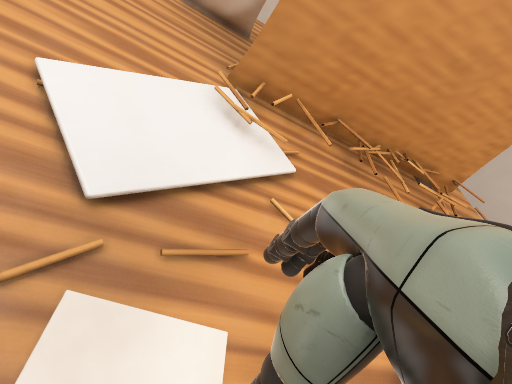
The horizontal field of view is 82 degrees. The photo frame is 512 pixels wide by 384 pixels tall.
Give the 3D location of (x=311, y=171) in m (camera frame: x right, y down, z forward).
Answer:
(0.097, -0.036, 0.513)

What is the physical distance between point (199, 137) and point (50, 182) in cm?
17.8

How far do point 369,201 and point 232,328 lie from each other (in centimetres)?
20.2

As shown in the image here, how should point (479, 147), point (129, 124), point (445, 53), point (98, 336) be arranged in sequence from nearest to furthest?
point (98, 336)
point (129, 124)
point (445, 53)
point (479, 147)

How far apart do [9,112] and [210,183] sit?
0.674 feet

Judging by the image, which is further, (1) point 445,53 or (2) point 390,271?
(1) point 445,53

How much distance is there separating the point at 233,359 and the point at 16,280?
17.0 centimetres

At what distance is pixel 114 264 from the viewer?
0.242 metres

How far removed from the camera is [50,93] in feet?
1.001

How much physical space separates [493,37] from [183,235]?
2.004 feet

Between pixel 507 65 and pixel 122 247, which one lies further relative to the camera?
pixel 507 65

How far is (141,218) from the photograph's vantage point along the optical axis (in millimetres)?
283

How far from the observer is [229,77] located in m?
0.552

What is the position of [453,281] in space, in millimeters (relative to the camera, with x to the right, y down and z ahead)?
(38, 17, 57)

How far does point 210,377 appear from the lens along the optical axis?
0.224 meters

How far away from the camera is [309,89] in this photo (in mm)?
568

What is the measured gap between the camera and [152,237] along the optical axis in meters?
0.276

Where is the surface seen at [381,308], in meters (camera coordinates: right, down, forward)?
(0.029, 0.027, 0.068)

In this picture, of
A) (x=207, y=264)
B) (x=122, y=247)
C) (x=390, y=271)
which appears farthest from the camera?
(x=207, y=264)

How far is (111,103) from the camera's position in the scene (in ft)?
1.121

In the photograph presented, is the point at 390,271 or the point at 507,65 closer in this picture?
the point at 390,271

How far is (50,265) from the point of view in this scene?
0.218 m

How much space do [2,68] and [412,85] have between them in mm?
627
